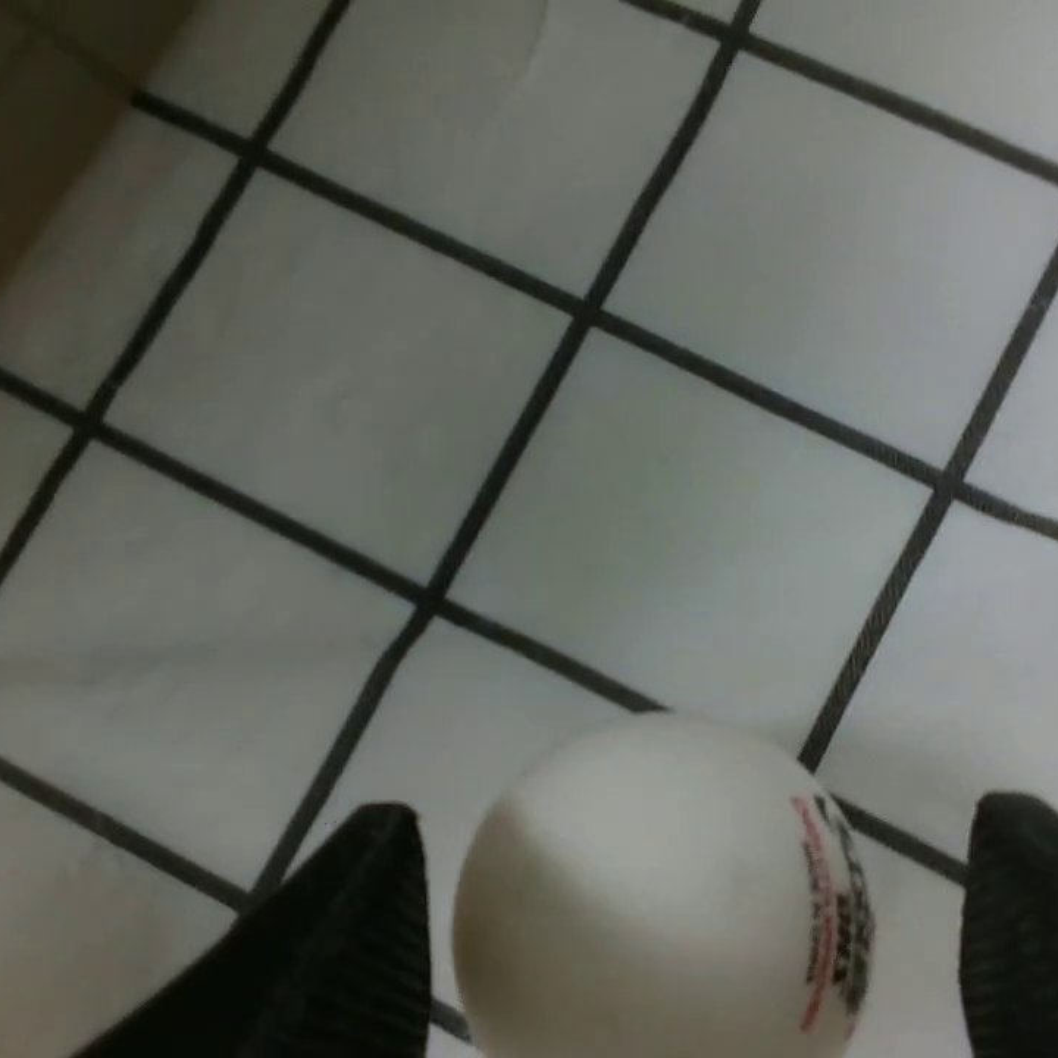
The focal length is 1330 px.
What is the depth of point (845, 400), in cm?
15.7
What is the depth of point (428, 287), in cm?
16.4
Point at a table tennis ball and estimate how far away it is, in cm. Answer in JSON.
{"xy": [660, 894], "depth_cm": 11.2}
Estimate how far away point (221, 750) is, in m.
0.153
